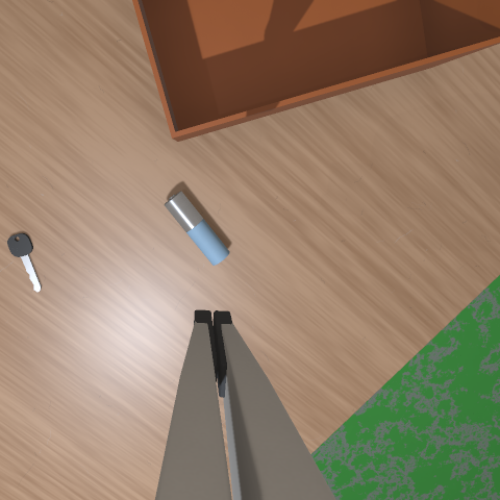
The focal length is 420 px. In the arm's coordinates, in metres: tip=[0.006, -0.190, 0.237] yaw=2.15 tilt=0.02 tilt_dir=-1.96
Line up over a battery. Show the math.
Battery: at (197, 228)
Going straight down, the gripper lands at: (202, 227)
Offset right in the image ≈ -0.004 m
Offset up in the image ≈ -0.001 m
Image right, in the arm's axes = (cos(yaw), sin(yaw)) = (cos(2.15), sin(2.15)) = (-0.547, 0.837)
Image up, in the arm's axes = (-sin(yaw), cos(yaw)) = (-0.837, -0.547)
Move = offset right × image right + offset up × image up = -0.004 × (-0.547, 0.837) + (-0.001) × (-0.837, -0.547) = (0.003, -0.003) m
New position = tip + move = (0.006, -0.190) + (0.003, -0.003) = (0.009, -0.193) m
Distance to move = √(0.003² + (-0.003)²) = 0.004 m
Lined up already (within 0.02 m)? 0.004 < 0.02, so yes
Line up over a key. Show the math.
Key: at (24, 252)
Going straight down, the gripper lands at: (202, 227)
Offset right in the image ≈ -0.149 m
Offset up in the image ≈ -0.031 m
Image right, in the arm's axes = (cos(yaw), sin(yaw)) = (cos(2.15), sin(2.15)) = (-0.547, 0.837)
Image up, in the arm's axes = (-sin(yaw), cos(yaw)) = (-0.837, -0.547)
Move = offset right × image right + offset up × image up = -0.149 × (-0.547, 0.837) + (-0.031) × (-0.837, -0.547) = (0.107, -0.108) m
New position = tip + move = (0.006, -0.190) + (0.107, -0.108) = (0.113, -0.298) m
Distance to move = √(0.107² + (-0.108)²) = 0.152 m
Lined up already (within 0.02 m)? 0.152 ≥ 0.02, so no
